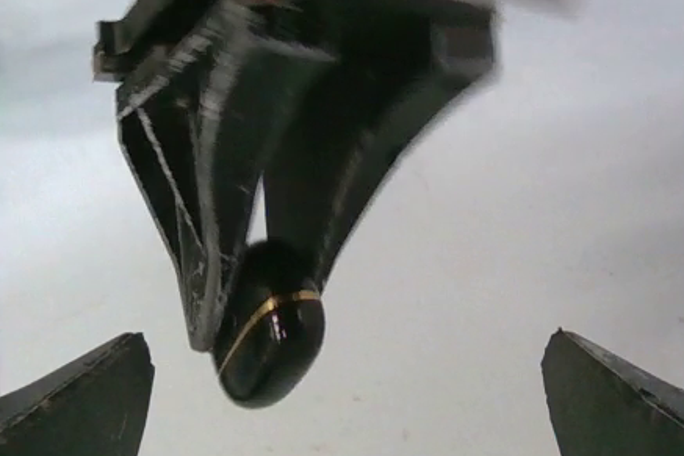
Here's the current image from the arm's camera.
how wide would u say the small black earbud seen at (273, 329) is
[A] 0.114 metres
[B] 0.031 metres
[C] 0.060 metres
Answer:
[B] 0.031 metres
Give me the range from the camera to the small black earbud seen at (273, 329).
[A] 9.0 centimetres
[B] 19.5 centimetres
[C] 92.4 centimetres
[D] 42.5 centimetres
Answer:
[B] 19.5 centimetres
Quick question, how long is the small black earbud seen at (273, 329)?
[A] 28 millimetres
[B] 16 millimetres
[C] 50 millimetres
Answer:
[C] 50 millimetres
